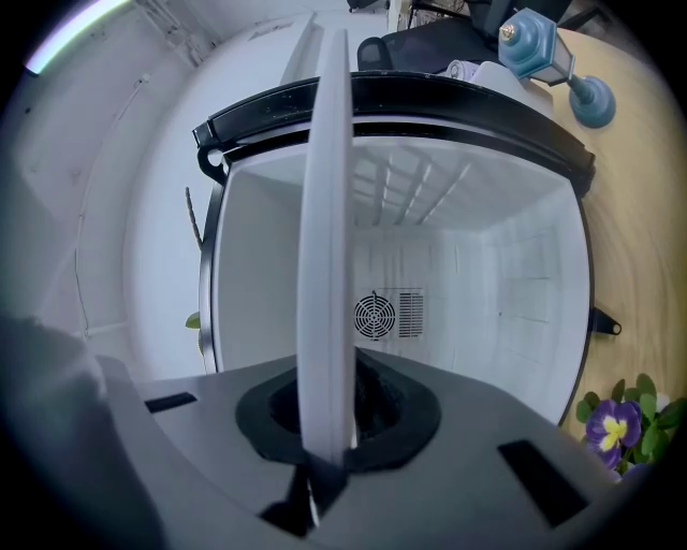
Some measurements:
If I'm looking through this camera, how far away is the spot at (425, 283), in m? 0.312 metres.
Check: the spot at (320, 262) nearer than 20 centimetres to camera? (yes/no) Yes.
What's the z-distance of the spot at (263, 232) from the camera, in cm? 18.3 centimetres.
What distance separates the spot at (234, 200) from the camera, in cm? 14.1 centimetres.
